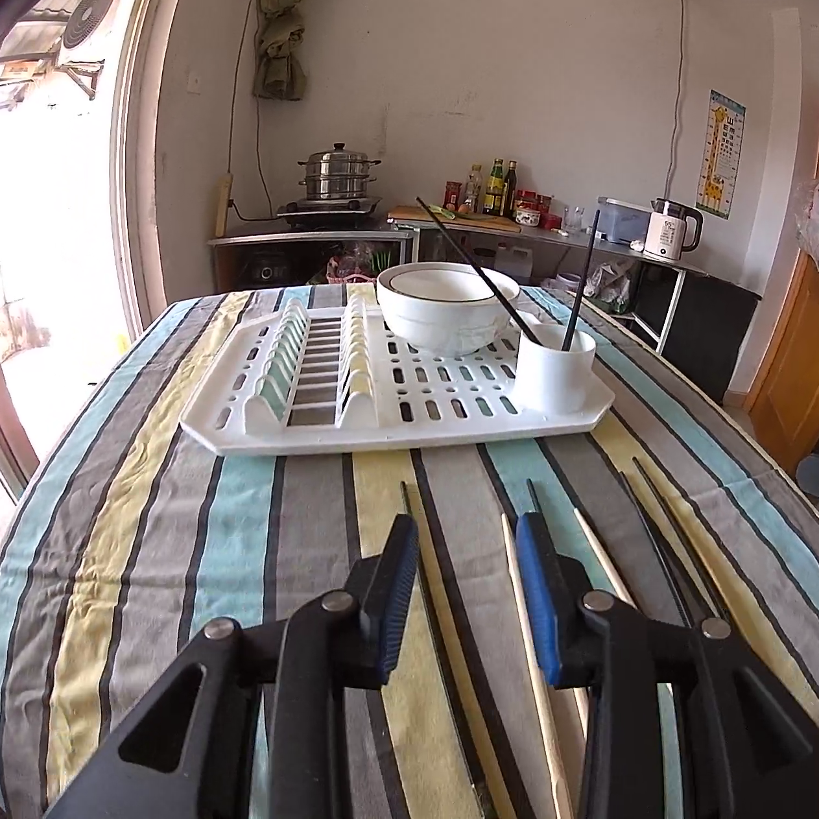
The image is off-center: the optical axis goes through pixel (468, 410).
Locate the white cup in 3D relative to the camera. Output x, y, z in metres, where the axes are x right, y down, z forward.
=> (0.072, -0.036, 0.324)
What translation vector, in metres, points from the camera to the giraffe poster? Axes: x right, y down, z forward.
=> (1.279, -1.408, 1.259)
